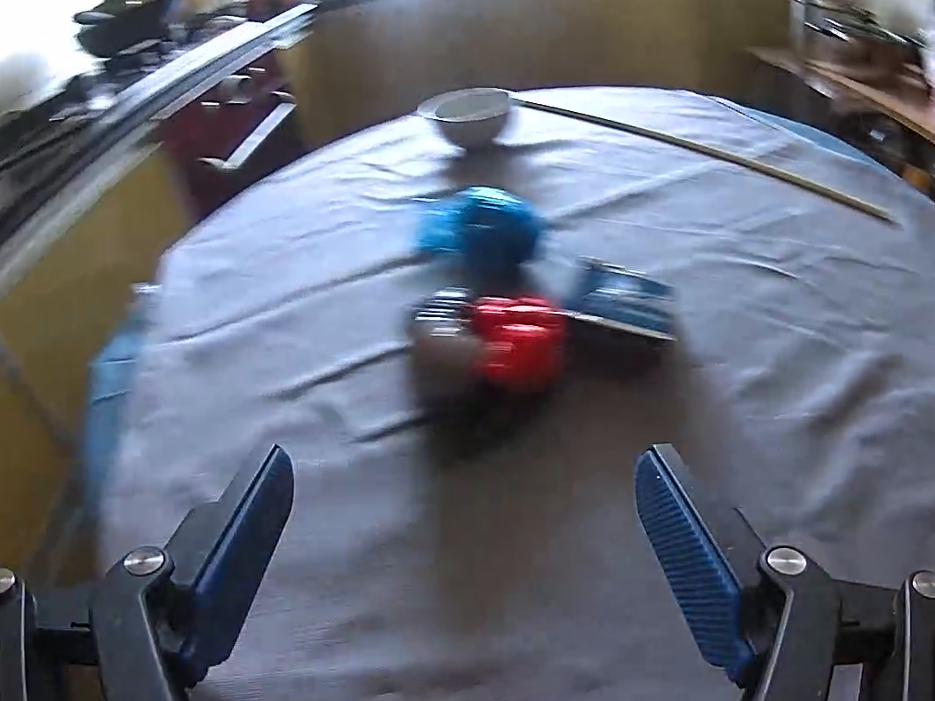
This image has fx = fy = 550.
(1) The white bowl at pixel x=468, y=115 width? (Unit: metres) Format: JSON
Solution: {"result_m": 0.091}
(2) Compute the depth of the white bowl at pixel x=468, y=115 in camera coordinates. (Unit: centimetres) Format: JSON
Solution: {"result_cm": 67.0}
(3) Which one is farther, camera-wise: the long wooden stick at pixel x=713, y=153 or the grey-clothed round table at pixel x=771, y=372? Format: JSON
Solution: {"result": "long wooden stick"}
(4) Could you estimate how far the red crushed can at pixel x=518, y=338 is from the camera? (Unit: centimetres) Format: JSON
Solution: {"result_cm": 31.4}
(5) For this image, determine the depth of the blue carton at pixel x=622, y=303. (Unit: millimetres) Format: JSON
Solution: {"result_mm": 331}
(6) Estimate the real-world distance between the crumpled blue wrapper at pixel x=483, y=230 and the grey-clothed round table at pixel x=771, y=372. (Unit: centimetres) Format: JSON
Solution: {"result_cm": 23.1}
